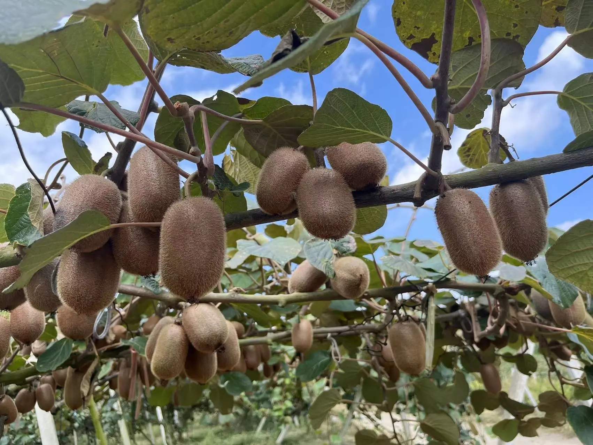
What's the camera's distance to the green leaf at pixel (x=58, y=244)?
1) 83 cm 2) 38 cm
Answer: 2
Depth estimate for the fuzzy brown kiwi fruit at pixel (x=190, y=240), please.
1) 24 cm 2) 39 cm 3) 14 cm 4) 9 cm
Answer: 2
Estimate the distance between the camera and the cluster of kiwi fruit at pixel (x=320, y=186).
1) 22 cm 2) 43 cm
Answer: 2
Guess how far the large green leaf at pixel (x=347, y=121) is from the lens.
1) 75 cm 2) 41 cm
Answer: 2
If I'm looking through this camera, how far away is the spot at pixel (x=177, y=213)?
1) 40 cm 2) 25 cm
Answer: 1
